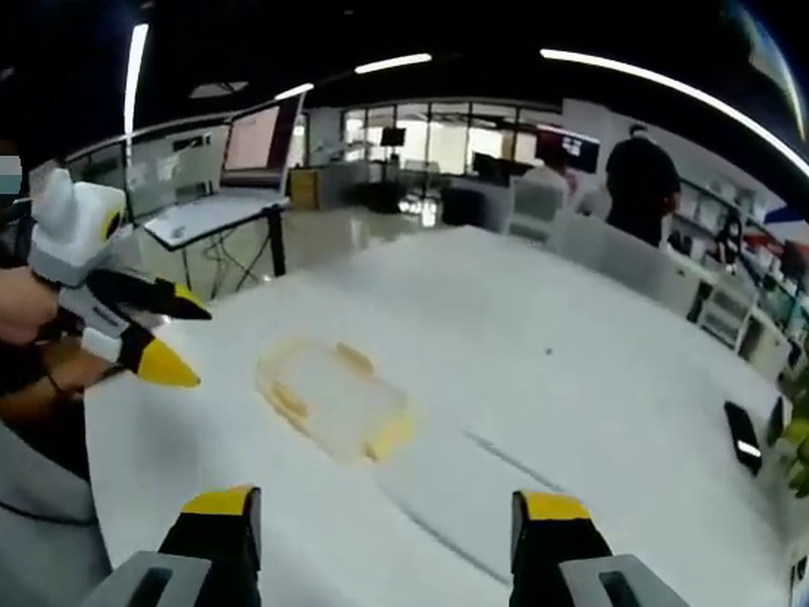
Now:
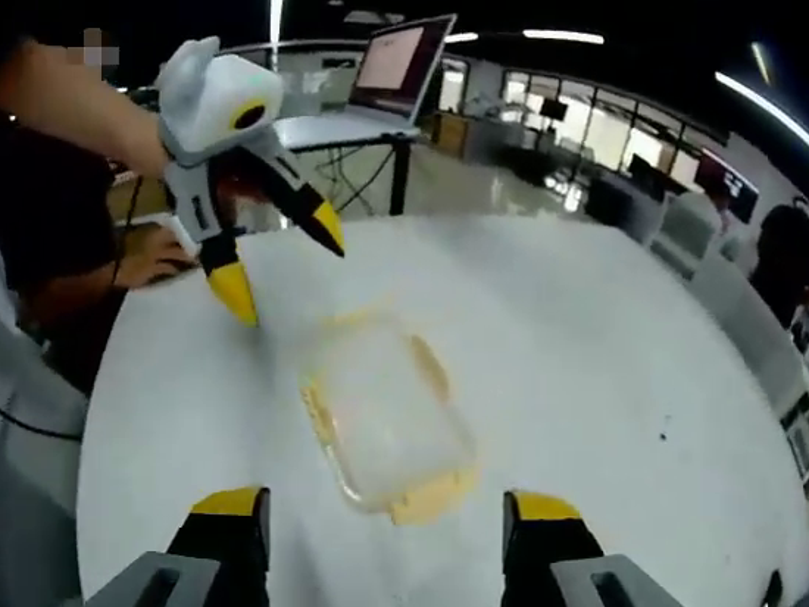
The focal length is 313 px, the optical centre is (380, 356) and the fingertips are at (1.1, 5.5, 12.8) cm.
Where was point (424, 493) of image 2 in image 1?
[382, 436]
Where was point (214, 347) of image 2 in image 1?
[174, 410]
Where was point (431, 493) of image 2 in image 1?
[387, 433]
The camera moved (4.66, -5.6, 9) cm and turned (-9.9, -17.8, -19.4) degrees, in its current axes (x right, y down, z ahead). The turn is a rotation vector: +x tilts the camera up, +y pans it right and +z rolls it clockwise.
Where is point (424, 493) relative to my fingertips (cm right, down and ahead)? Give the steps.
Match in image 1: (382, 436)
Lens distortion: too large to triangulate
Depth by eye ≈ 20.2 cm
Right of the camera ≈ 3.0 cm
Down from the camera ≈ 9.6 cm
Offset = (right, down, depth) − fingertips = (3.0, 9.6, 20.2) − (1.1, 5.5, 12.8) = (1.9, 4.1, 7.4) cm
Between the fingers? no
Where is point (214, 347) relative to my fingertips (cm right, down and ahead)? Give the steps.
Match in image 1: (174, 410)
Lens distortion: too large to triangulate
Depth by eye ≈ 27.8 cm
Right of the camera ≈ -16.5 cm
Down from the camera ≈ -0.9 cm
Offset = (right, down, depth) − fingertips = (-16.5, -0.9, 27.8) − (1.1, 5.5, 12.8) = (-17.6, -6.4, 15.0) cm
Between the fingers? no
